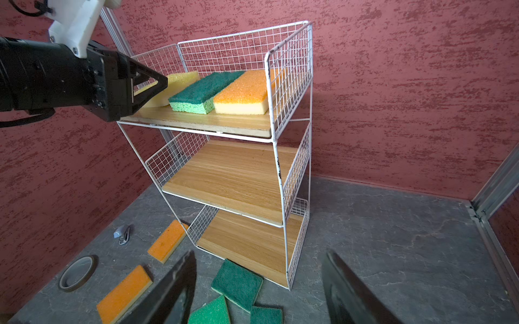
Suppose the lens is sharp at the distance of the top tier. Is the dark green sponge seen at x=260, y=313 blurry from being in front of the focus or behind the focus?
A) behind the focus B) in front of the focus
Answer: A)
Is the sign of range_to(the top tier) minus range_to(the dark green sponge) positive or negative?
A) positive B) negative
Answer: B)
